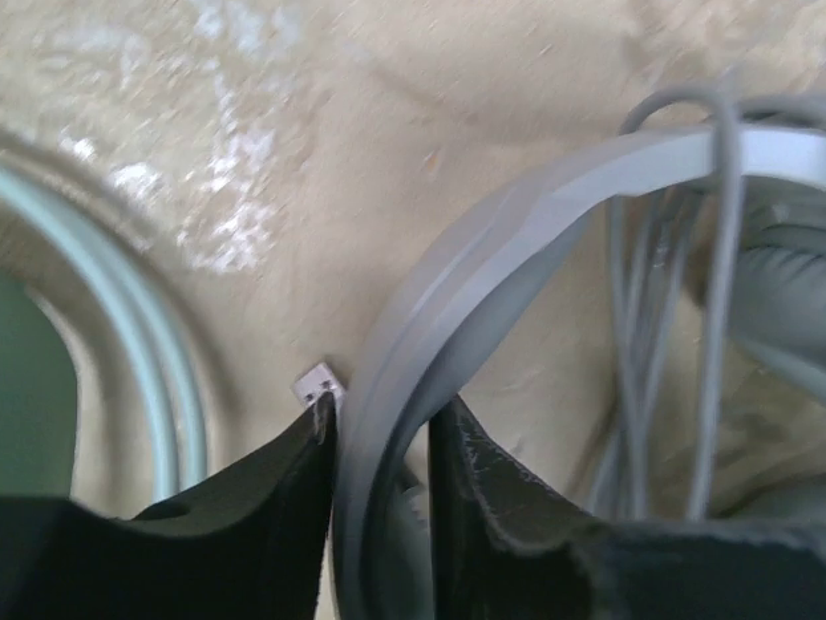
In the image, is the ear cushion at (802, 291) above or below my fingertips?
above
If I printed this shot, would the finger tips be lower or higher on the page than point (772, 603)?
higher
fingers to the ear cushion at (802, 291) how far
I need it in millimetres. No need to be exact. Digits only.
98
